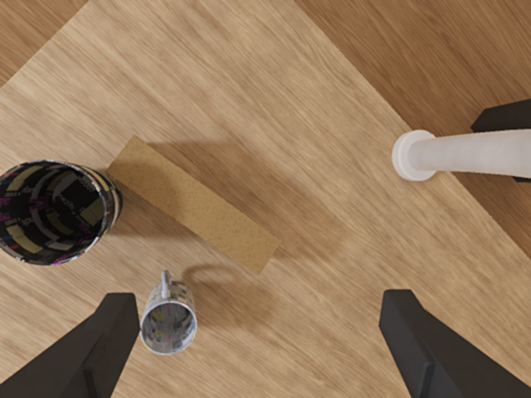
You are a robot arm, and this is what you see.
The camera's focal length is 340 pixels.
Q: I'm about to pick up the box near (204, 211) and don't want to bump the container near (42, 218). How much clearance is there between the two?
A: approx. 0.7 cm
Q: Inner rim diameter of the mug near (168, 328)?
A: approx. 6.8 cm
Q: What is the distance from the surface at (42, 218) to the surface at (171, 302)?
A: approx. 20.1 cm
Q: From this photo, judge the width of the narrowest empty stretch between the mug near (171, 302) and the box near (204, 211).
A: approx. 7.2 cm
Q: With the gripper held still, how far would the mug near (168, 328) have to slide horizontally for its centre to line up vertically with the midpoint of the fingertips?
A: approx. 16.1 cm
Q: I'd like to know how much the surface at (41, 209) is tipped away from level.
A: approx. 86 degrees
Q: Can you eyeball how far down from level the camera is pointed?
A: approx. 76 degrees
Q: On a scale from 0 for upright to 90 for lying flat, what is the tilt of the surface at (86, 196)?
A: approx. 90 degrees
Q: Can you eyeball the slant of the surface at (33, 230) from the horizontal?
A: approx. 88 degrees
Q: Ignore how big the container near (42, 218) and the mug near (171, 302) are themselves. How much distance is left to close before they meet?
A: approx. 9.2 cm
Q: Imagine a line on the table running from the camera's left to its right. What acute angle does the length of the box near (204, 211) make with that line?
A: approx. 36 degrees
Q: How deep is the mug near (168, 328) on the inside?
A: approx. 9.1 cm
